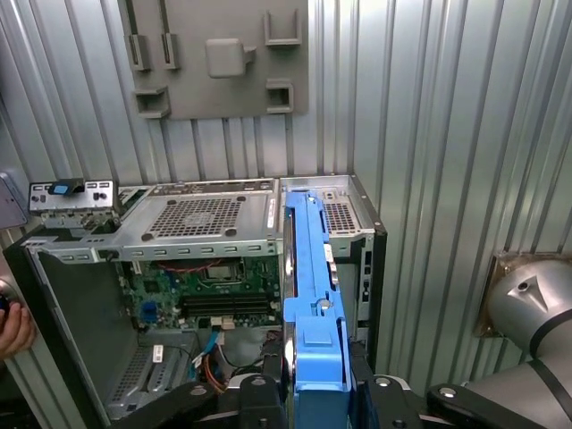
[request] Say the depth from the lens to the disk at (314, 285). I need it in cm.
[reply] 16.3
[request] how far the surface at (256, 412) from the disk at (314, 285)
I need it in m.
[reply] 0.075
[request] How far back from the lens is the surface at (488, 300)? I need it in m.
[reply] 0.556
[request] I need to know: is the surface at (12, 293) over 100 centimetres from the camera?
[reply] No
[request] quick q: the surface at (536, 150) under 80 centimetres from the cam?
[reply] Yes
